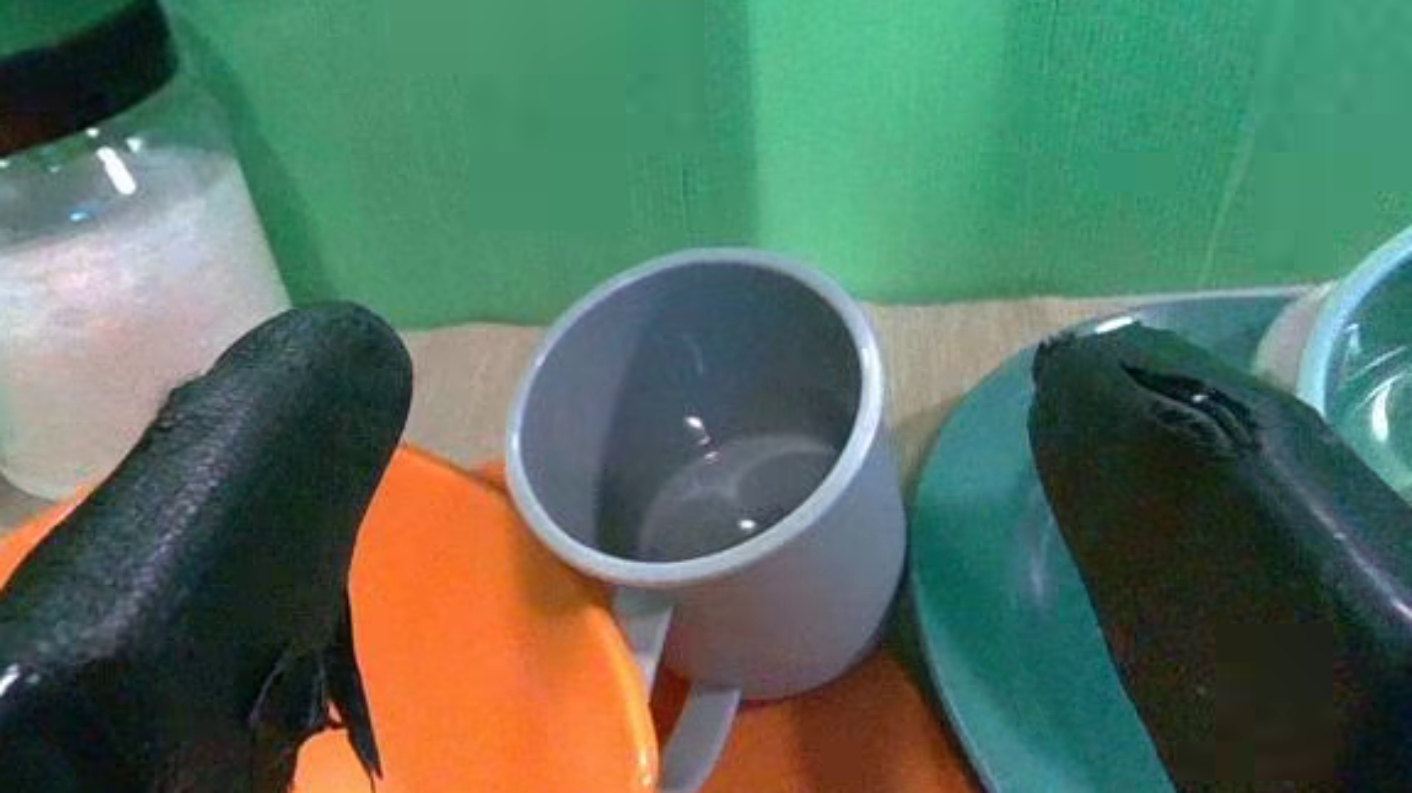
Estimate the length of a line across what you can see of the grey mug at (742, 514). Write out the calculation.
Physical size ≈ 10.4 cm
Endpoints: (623, 273), (826, 682)
Apparent size = √((826 − 623)² + (682 − 273)²) = 457 px
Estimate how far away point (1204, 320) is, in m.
0.305
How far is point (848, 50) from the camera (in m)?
0.315
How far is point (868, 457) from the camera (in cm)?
18.9
